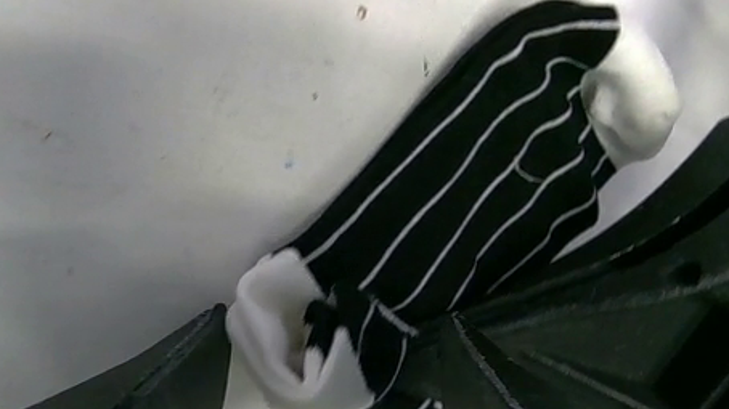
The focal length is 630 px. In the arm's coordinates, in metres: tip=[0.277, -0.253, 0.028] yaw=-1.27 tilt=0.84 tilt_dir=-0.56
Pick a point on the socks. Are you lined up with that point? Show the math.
Socks: pixel (472, 207)
Going straight down, the gripper lands at: (313, 314)
Gap right in the picture ≈ 0.057 m
Gap up in the picture ≈ 0.016 m
Picture right, in the arm's axes = (cos(yaw), sin(yaw)) = (cos(-1.27), sin(-1.27)) = (0.296, -0.955)
Picture up, in the arm's axes = (-sin(yaw), cos(yaw)) = (0.955, 0.296)
Move = gap right · picture right + gap up · picture up = 0.057 · (0.296, -0.955) + 0.016 · (0.955, 0.296) = (0.032, -0.050) m
Goal = tip + move = (0.277, -0.253) + (0.032, -0.050) = (0.309, -0.303) m
Length of the move = √(0.032² + (-0.050)²) = 0.059 m
Lined up (within 0.02 m)? 0.059 ≥ 0.02, so no
